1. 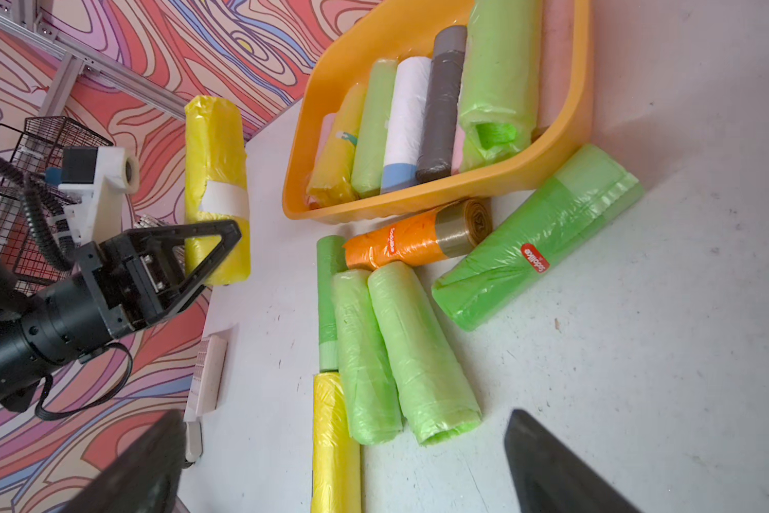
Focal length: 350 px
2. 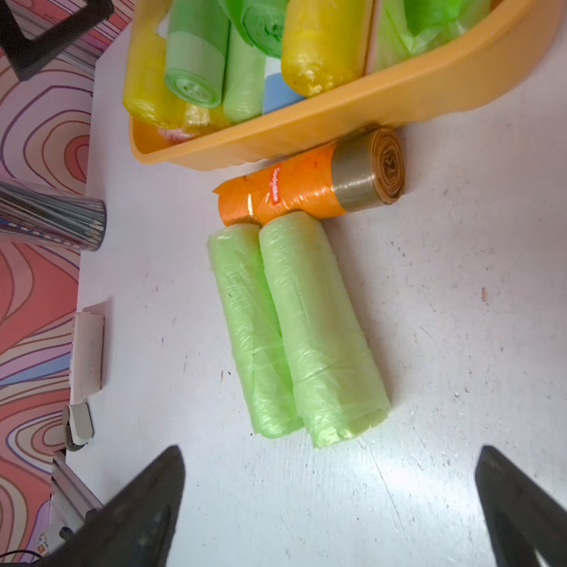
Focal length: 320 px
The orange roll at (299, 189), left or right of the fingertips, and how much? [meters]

0.022 m left

